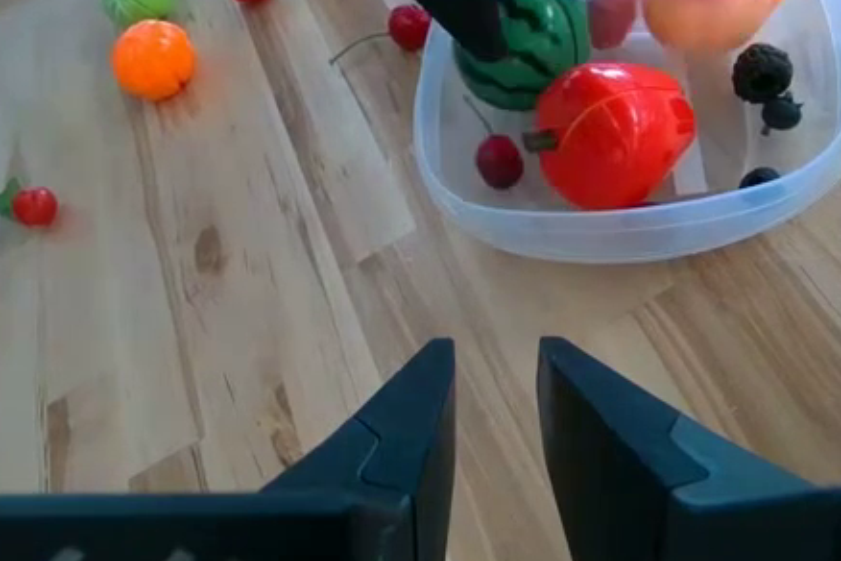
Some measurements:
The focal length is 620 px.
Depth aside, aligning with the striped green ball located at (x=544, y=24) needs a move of 1.3 in to the right and 2.2 in up.
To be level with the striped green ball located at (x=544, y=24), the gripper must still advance 7.3 in.
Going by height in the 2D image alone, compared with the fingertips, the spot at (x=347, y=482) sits lower.
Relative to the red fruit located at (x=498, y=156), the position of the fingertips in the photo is lower.
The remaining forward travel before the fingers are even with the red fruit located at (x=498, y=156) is 7.6 in.
